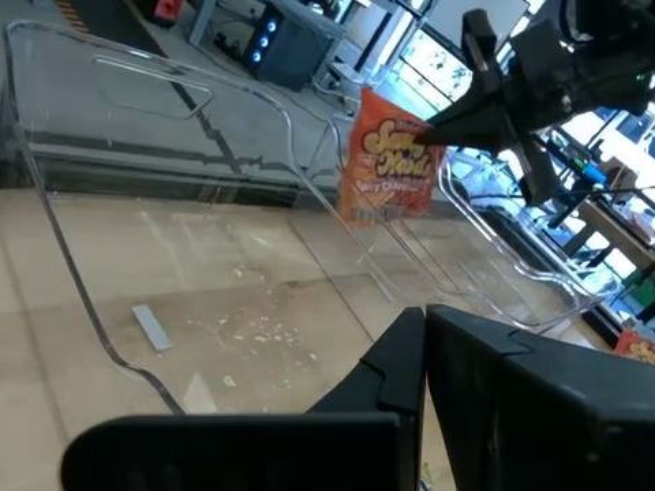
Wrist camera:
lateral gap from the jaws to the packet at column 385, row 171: left: 0.8 cm
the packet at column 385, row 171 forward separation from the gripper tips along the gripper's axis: 30.8 cm
